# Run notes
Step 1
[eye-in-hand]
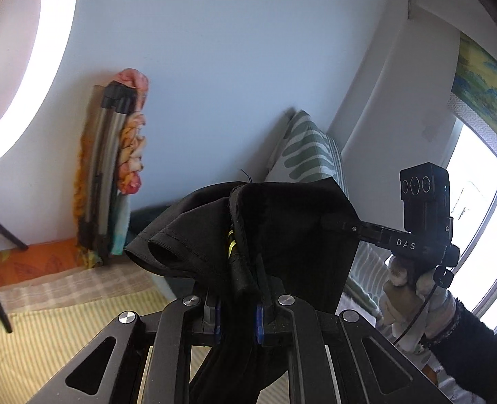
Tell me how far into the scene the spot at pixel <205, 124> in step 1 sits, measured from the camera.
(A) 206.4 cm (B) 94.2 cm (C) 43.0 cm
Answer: C
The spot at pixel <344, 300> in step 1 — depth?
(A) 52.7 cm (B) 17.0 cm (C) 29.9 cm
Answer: A
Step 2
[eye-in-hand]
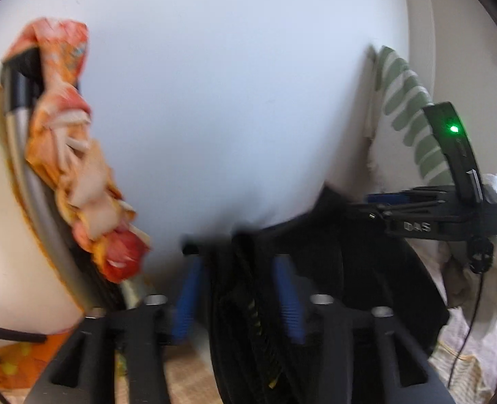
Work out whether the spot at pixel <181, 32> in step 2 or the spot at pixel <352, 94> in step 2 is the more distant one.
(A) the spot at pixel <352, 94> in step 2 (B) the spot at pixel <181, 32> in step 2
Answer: A
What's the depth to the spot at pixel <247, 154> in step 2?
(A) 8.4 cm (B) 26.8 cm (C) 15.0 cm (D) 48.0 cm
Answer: B
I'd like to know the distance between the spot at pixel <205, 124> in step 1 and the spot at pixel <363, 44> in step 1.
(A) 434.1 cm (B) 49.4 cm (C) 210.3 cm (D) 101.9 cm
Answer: D
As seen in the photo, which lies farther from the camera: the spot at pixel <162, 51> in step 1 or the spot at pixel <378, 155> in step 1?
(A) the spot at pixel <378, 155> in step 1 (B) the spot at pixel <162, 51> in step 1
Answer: A
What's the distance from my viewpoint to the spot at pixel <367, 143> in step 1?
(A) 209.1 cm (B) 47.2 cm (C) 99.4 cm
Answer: C
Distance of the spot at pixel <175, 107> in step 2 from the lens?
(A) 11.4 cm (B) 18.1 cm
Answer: B
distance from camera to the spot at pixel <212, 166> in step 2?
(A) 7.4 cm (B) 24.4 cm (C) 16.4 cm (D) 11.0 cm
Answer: B
